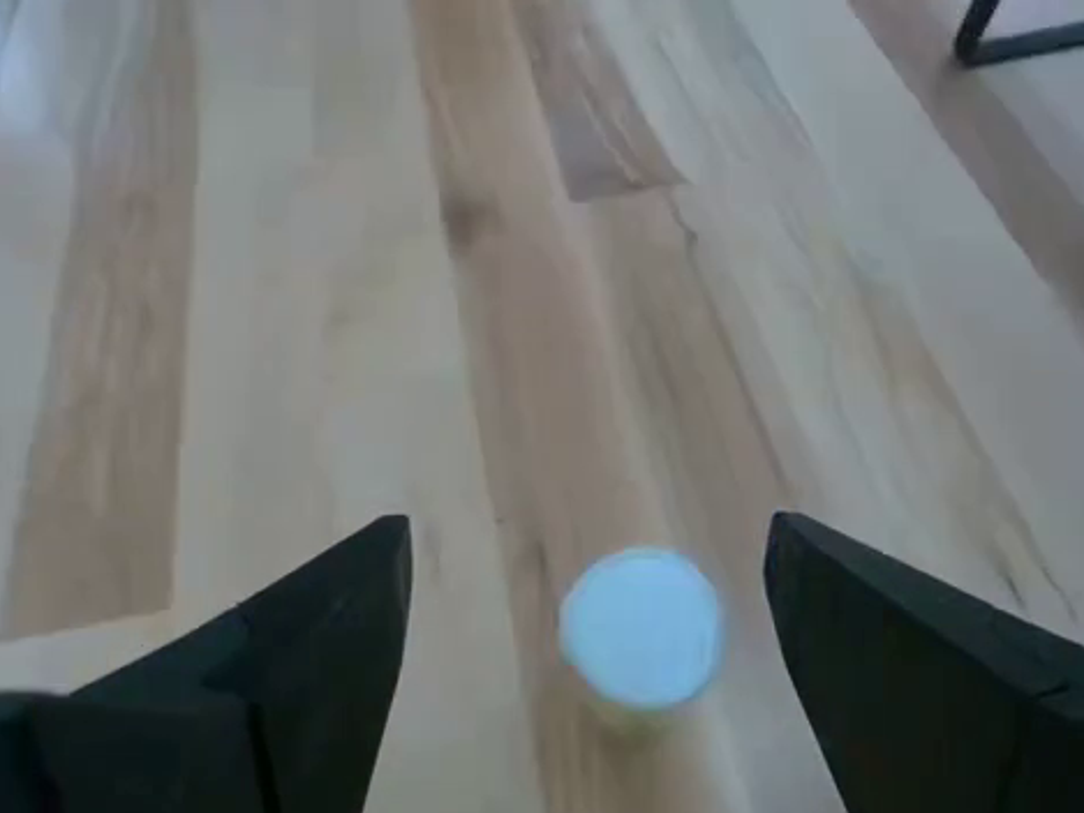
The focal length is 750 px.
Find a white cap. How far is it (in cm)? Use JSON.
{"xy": [639, 610], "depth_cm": 12.3}
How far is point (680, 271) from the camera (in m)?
0.236
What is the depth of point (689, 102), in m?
0.275
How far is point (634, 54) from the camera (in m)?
0.291
